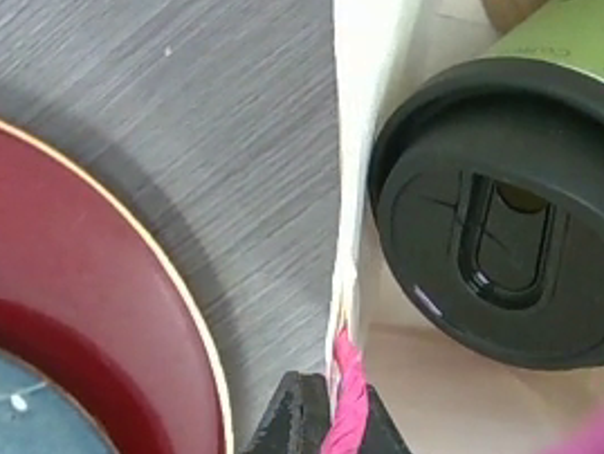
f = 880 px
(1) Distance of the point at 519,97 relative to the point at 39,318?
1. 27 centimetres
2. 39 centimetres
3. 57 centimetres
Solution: 1
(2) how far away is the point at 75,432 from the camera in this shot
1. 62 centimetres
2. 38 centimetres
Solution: 2
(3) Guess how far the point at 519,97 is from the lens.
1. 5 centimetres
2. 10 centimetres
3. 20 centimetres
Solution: 3
